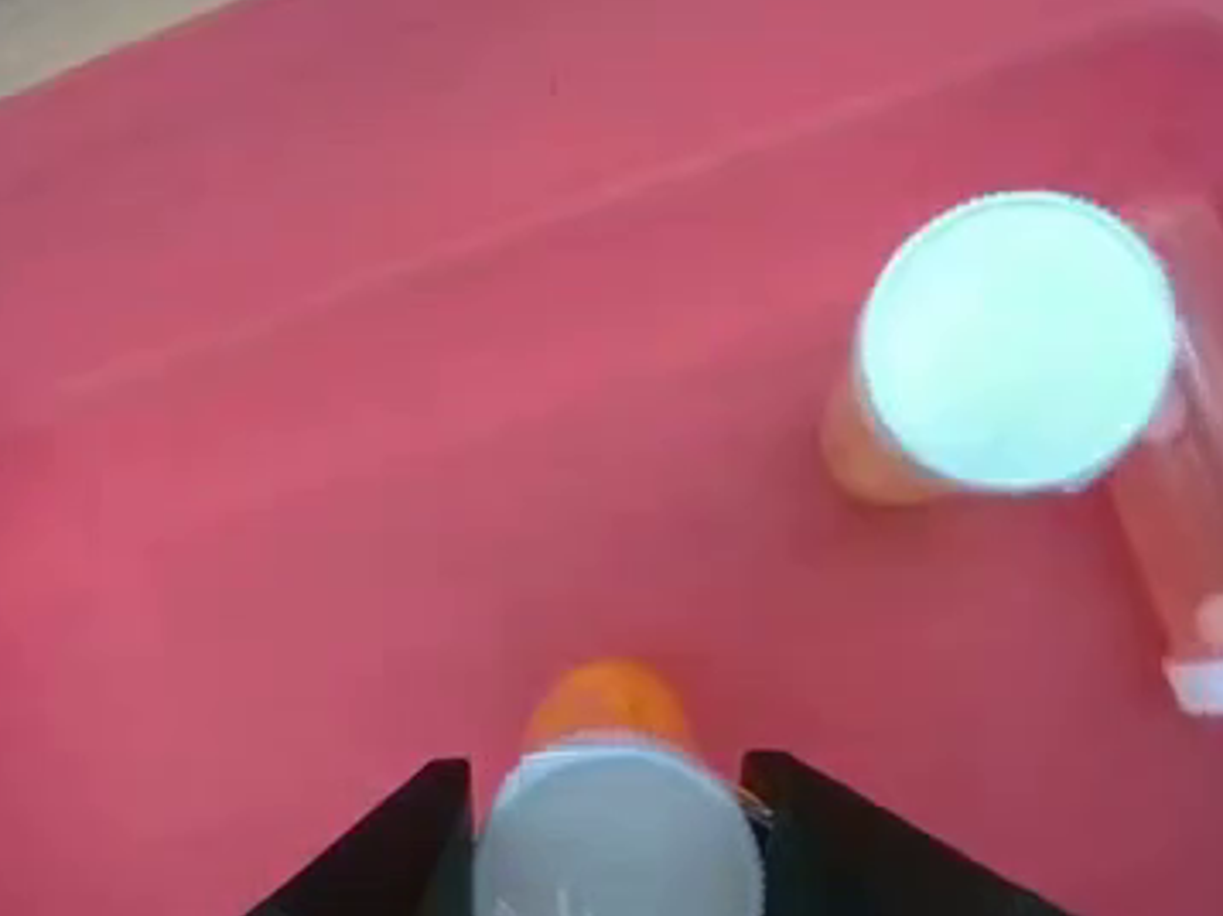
Query: From this photo, how wide is the white cap near (1019,309), in metres? Tell me briefly.
Result: About 0.026 m, judging by the image.
